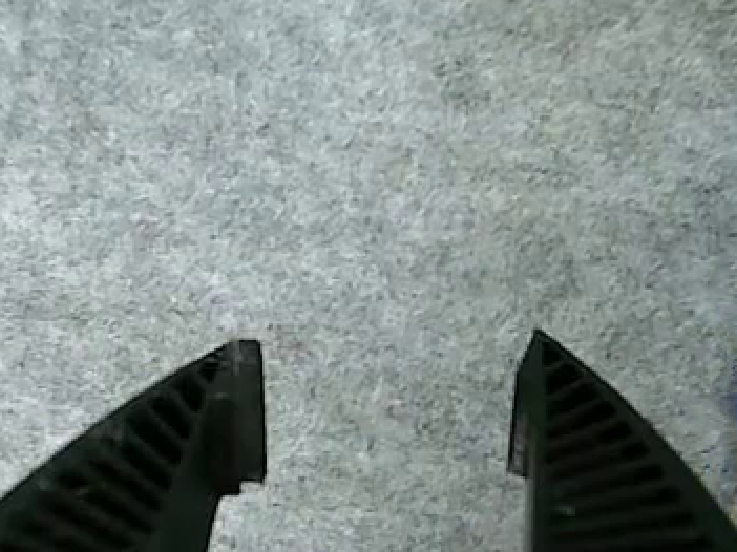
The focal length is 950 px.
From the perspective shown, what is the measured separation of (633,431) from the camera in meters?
0.11

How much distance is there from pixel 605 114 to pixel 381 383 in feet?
0.26

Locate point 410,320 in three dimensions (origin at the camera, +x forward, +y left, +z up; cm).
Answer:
(21.9, -0.9, -1.0)

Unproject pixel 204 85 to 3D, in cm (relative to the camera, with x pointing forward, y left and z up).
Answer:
(18.7, 3.3, 3.8)

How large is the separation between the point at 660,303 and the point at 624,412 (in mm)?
113

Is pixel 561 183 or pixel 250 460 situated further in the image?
pixel 561 183

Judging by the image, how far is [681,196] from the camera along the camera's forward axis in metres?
0.21

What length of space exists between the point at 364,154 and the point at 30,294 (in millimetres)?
82

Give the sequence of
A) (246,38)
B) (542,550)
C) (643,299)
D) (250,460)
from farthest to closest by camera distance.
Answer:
1. (643,299)
2. (246,38)
3. (250,460)
4. (542,550)

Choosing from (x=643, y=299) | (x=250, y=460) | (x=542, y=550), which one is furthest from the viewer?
(x=643, y=299)

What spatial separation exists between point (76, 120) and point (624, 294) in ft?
0.41

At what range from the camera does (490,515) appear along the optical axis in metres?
0.25

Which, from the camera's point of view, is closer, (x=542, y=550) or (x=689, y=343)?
(x=542, y=550)

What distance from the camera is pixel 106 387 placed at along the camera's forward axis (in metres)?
0.22

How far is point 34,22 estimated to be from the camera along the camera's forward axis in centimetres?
17.8

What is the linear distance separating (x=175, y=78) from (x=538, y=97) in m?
0.07

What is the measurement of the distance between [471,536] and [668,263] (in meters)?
0.09

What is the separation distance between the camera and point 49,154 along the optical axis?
0.19 metres

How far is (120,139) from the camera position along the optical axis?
0.628 feet

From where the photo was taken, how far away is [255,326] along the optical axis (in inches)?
8.58

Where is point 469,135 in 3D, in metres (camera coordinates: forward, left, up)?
(0.196, -0.021, 0.029)

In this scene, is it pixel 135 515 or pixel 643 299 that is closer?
pixel 135 515

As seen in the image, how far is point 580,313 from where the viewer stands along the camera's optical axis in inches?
8.67
